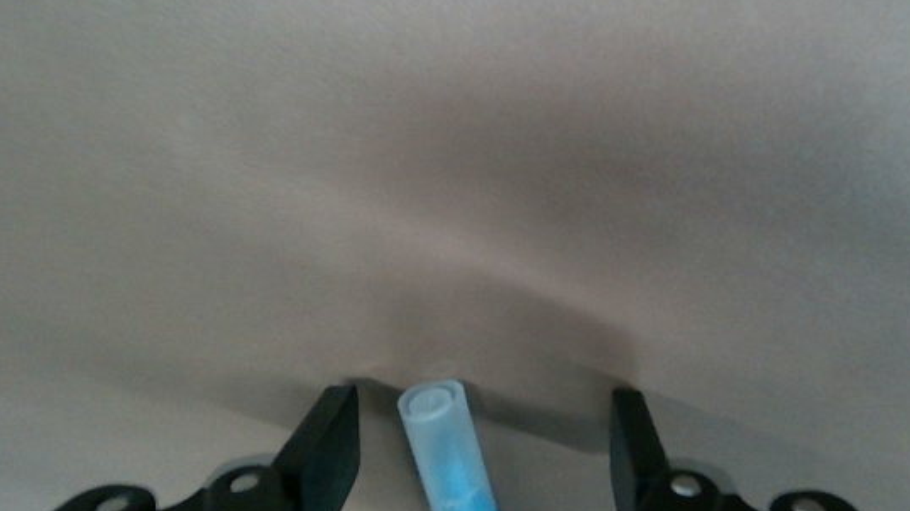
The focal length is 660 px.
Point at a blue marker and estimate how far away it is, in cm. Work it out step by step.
Position in the image: (460, 494)
Opposite edges: (427, 498), (488, 480)
Apparent size = √((488 - 427)² + (498 - 480)²) = 64 px
Physical size ≈ 1.5 cm
Distance from the camera = focal length · physical size / apparent size = 660 · 1.5 / 64 = 15.5 cm
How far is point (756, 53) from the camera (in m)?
0.125
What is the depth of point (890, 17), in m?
0.122
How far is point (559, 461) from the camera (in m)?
0.153
